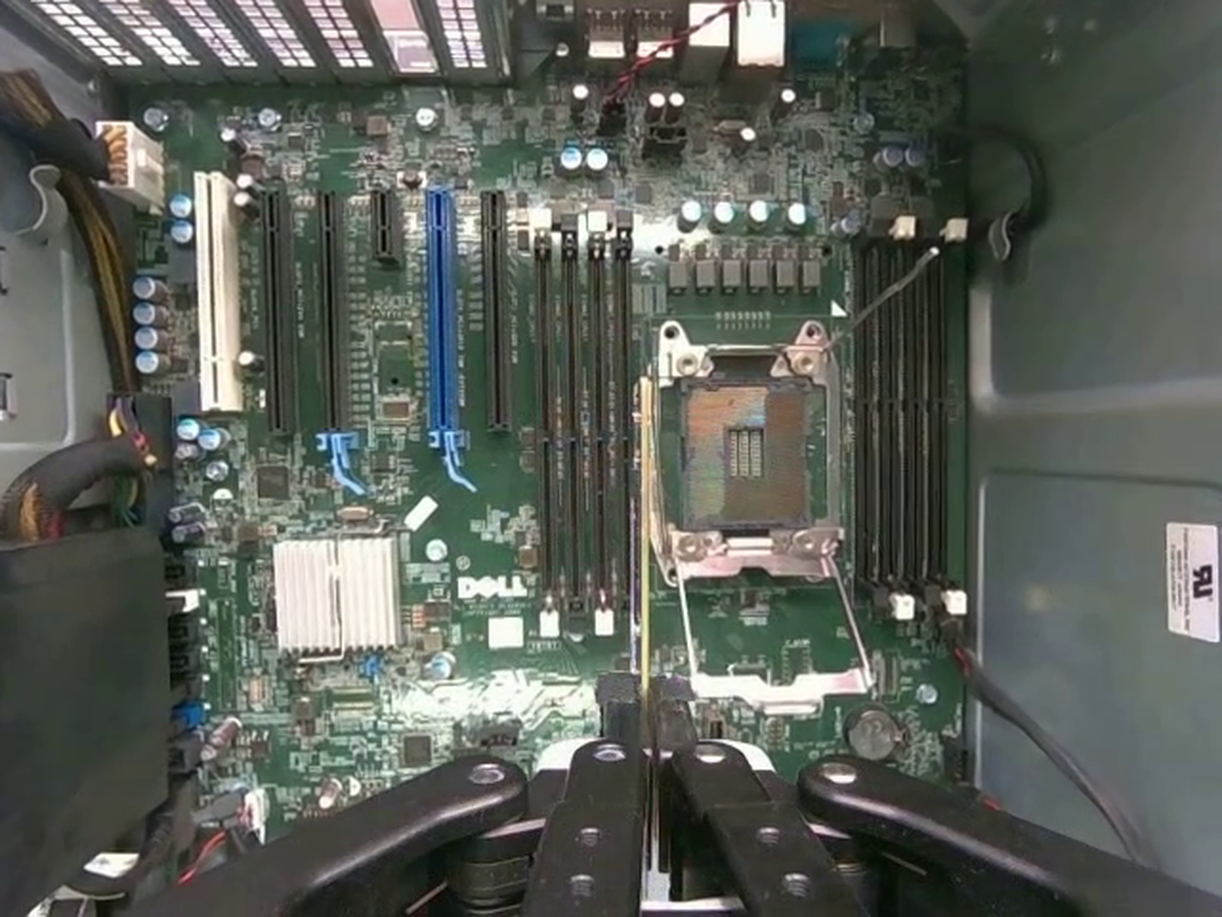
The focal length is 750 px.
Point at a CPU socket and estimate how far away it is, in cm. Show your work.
Location: (749, 430)
Edges: (748, 344), (748, 568)
Size in pixels = 568 - 344 = 224 px
Real size ≈ 8.6 cm
Depth = focal length * real size / size in pixels = 750 * 8.6 / 224 = 28.8 cm
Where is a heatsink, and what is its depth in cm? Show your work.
Location: (337, 583)
Edges: (276, 599), (398, 593)
Size in pixels = sqrt((398 - 276)^2 + (599 - 593)^2) = 122 px
Real size ≈ 4.6 cm
Depth = focal length * real size / size in pixels = 750 * 4.6 / 122 = 28.3 cm
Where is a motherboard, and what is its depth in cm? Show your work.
Location: (541, 419)
Edges: (177, 463), (962, 423)
Size in pixels = sqrt((962 - 177)^2 + (463 - 423)^2) = 786 px
Real size ≈ 30.7 cm
Depth = focal length * real size / size in pixels = 750 * 30.7 / 786 = 29.3 cm
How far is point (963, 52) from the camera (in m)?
0.30
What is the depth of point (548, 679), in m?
0.30
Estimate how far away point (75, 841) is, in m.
0.22
